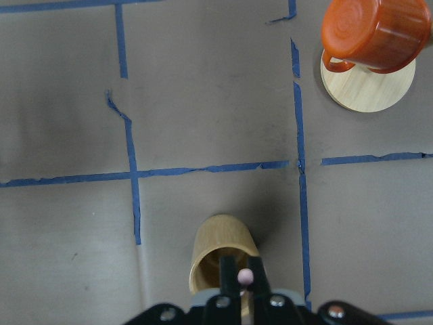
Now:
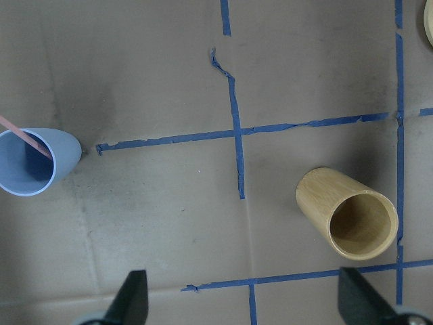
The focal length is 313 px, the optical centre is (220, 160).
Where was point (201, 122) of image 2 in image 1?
[97, 163]
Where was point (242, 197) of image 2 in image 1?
[138, 242]
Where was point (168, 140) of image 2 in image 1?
[62, 180]
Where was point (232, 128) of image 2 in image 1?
[128, 170]
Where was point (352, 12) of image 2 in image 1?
[249, 60]
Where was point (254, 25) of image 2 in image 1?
[151, 69]
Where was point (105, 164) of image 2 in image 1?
out of view
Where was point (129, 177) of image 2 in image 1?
[20, 216]
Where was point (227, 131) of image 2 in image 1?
[123, 173]
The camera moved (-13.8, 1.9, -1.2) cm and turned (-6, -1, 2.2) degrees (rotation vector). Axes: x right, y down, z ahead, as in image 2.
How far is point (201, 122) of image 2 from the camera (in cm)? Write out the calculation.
In image 1: (97, 163)
Lens distortion: small
Corrected for the turn = (97, 163) rotated by (6, 1, -2.2) degrees = (102, 135)
Disparity in x = 102 - 201 = -99 px
Pixels from centre = 102 - 220 = -118 px
Depth = (focal length * move right - pixels from centre * move ahead) / disparity = (313 * (-13.8) - (-118) * (-1.2)) / (-99) = (-4319.4 - 141.6) / (-99) = -4461 / (-99) = 45.1 cm
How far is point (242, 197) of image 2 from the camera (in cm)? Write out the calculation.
In image 1: (138, 242)
Lens distortion: small
Corrected for the turn = (138, 242) rotated by (6, 1, -2.2) degrees = (148, 210)
Disparity in x = 148 - 242 = -94 px
Pixels from centre = 148 - 220 = -72 px
Depth = (focal length * move right - pixels from centre * move ahead) / disparity = (313 * (-13.8) - (-72) * (-1.2)) / (-94) = (-4319.4 - 86.4) / (-94) = -4405.8 / (-94) = 46.9 cm
